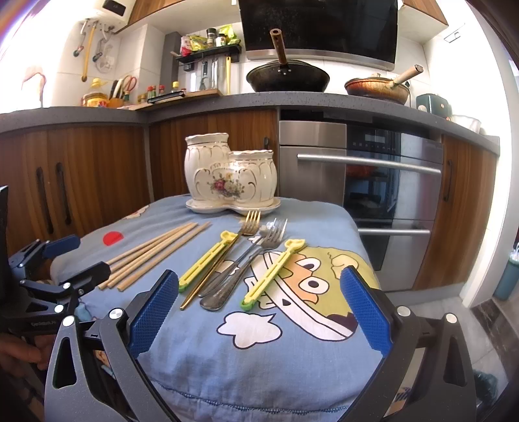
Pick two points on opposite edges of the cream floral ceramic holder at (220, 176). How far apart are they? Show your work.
Real span ≈ 16.6 cm
Opposite edges: (184, 170), (276, 171)
Span in pixels = √((276 - 184)² + (171 - 170)²) = 92 px
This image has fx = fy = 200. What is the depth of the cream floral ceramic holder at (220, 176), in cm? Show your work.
Depth = focal length × real span / span in pixels = 200 × 16.6 / 92 = 36.1 cm
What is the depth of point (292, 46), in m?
0.808
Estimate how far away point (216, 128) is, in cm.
56.9
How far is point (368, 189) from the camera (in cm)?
55.2
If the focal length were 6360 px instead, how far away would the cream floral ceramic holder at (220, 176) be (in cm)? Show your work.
Depth = focal length × real span / span in pixels = 6360 × 16.6 / 92 = 1147.6 cm
